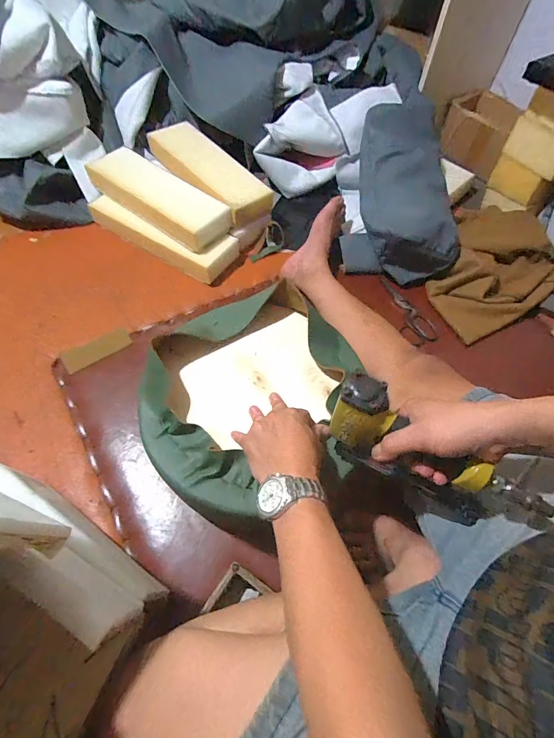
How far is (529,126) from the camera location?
0.81 metres

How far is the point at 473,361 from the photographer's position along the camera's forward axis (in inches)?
31.51

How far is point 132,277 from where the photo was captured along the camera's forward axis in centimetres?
85.3

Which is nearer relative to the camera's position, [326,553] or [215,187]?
[326,553]

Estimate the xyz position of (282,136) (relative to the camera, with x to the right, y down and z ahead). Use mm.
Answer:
(14, -594, 928)

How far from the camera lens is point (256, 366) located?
22.42 inches

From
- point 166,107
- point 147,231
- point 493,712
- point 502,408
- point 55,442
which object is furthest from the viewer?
point 166,107

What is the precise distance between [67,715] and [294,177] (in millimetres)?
1127

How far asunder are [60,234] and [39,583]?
86.2 centimetres

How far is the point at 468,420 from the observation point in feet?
1.14

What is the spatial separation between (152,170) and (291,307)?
1.814ft

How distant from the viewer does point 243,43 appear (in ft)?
2.88

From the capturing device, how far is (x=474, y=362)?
2.621ft

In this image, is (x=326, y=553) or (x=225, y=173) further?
(x=225, y=173)

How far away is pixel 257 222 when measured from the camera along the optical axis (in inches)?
34.82

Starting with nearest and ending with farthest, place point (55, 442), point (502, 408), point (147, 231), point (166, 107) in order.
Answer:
point (502, 408) → point (55, 442) → point (147, 231) → point (166, 107)

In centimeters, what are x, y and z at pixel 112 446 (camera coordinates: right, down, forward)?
(-30.5, 14.3, 67.2)

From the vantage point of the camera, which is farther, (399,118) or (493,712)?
(399,118)

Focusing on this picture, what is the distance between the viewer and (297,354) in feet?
1.91

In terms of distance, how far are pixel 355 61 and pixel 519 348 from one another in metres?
0.81

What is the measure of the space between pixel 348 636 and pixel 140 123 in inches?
45.44

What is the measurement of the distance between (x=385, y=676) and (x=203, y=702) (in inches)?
7.15

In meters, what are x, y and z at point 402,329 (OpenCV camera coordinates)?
(0.288, -0.091, 0.837)
